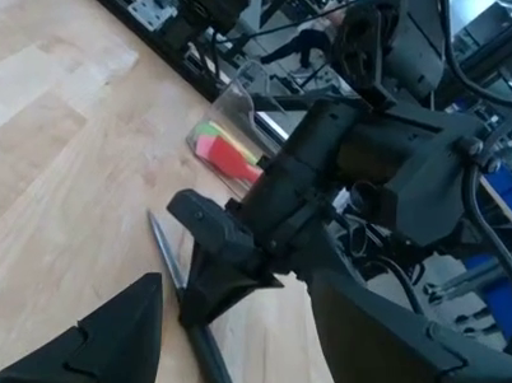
[request] If the goal is to get the blade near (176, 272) farther from the photo's vertical midline, should I tap its right or left side?
[reply] Right.
[request] Which direction, left or right, would you tug the blade to get it nearer the middle of the image?
[reply] Right.
